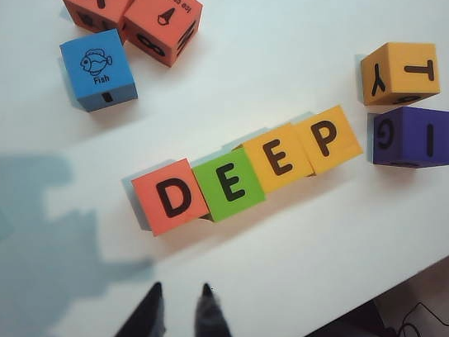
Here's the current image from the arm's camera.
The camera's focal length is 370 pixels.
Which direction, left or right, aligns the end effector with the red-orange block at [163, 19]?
left

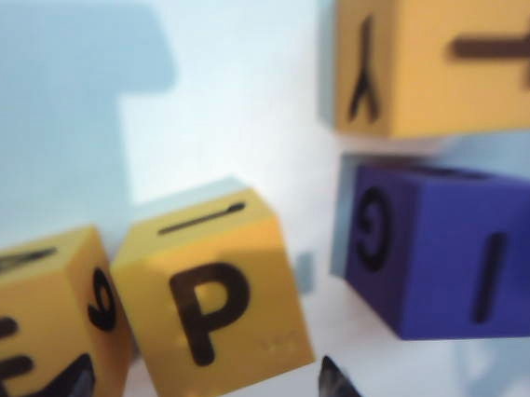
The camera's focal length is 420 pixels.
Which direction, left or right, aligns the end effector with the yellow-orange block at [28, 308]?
left

